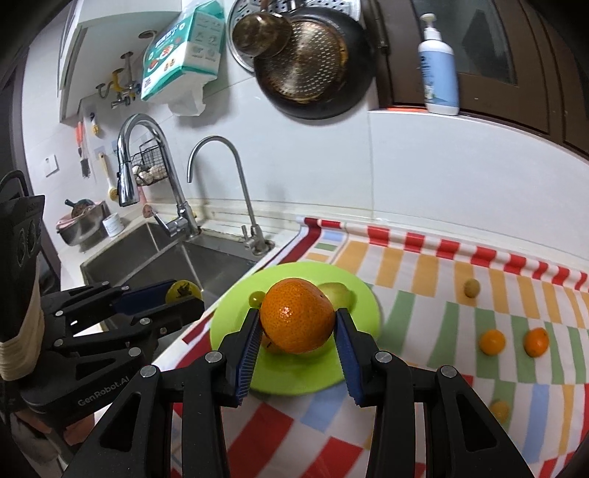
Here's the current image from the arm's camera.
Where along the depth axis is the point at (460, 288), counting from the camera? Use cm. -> 29 centimetres
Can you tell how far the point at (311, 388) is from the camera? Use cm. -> 20 centimetres
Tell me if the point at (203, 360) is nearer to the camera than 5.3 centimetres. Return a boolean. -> False
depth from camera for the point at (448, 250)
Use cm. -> 34 centimetres
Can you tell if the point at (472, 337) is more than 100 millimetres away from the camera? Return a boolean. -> True
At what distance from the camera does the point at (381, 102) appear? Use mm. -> 338 millimetres
